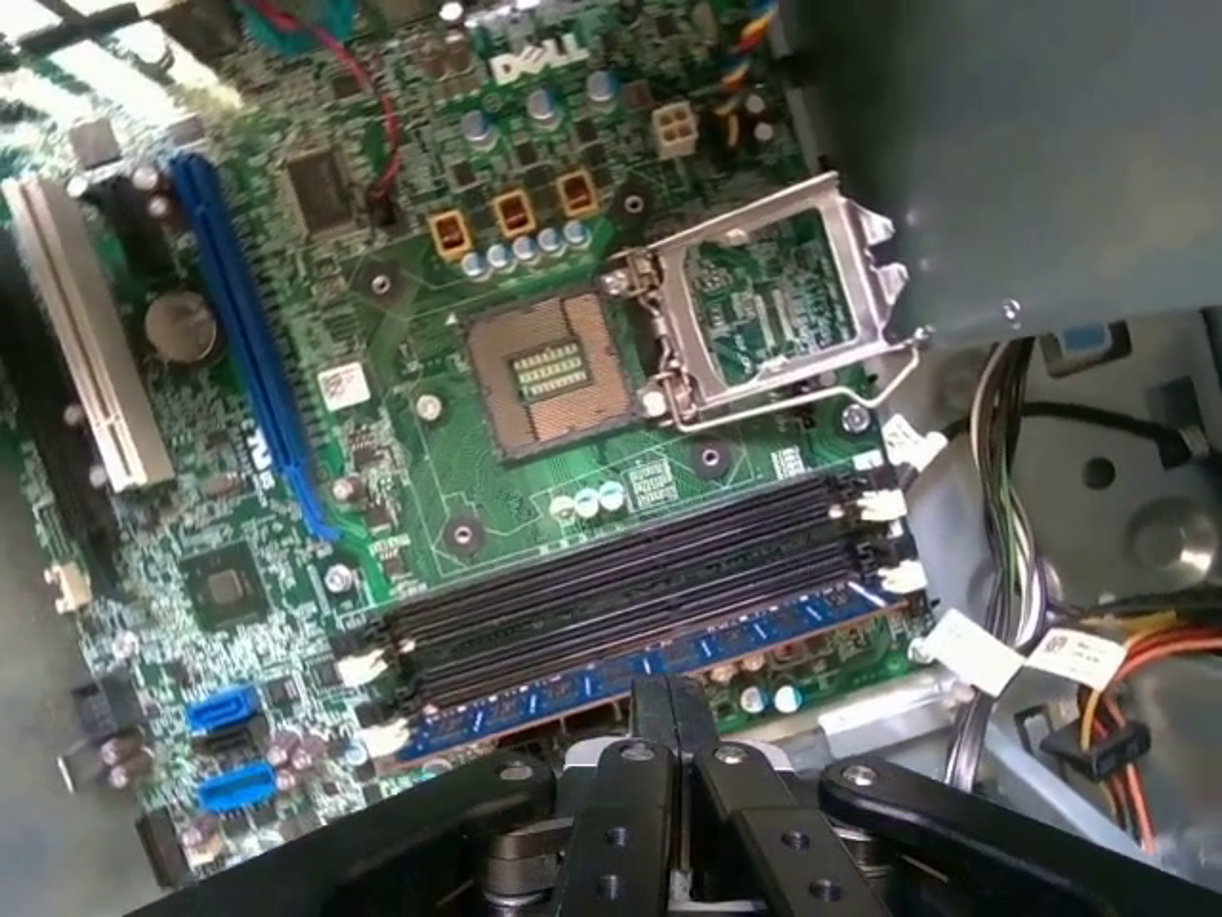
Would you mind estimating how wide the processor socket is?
4.0 cm.
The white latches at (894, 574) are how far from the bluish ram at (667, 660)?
6.7 cm.
